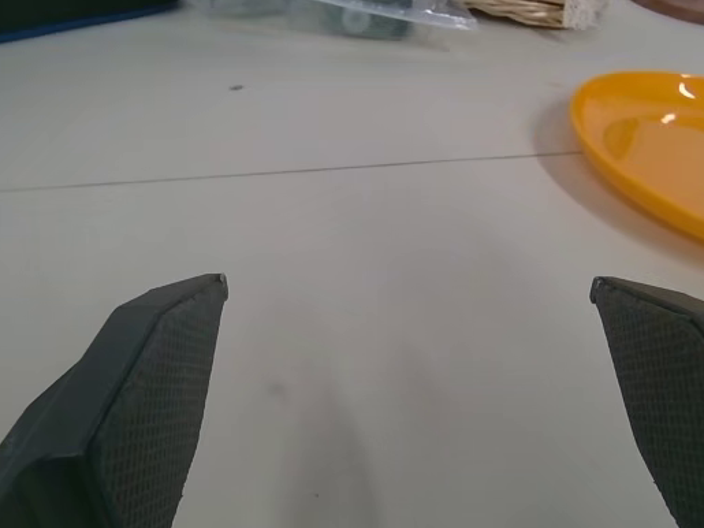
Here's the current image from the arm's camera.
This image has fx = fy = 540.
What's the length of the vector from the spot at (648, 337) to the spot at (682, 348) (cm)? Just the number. 0.9
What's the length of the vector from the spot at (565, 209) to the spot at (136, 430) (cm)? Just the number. 23.9
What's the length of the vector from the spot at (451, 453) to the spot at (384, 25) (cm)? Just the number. 35.4
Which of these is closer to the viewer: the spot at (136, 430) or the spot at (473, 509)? spot at (136, 430)
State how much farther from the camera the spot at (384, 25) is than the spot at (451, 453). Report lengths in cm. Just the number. 25.7
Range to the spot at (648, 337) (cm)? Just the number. 8.4
